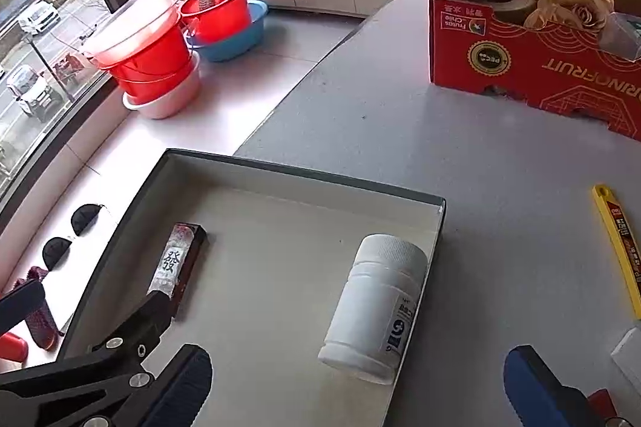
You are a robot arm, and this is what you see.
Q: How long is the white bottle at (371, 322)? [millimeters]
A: 71 mm
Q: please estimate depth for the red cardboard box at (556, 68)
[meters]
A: 0.233 m
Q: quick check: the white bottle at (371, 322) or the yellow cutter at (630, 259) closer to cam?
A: the white bottle
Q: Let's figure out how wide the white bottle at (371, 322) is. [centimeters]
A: 3.6 cm
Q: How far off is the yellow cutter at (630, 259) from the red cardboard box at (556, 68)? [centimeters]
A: 15.1 cm
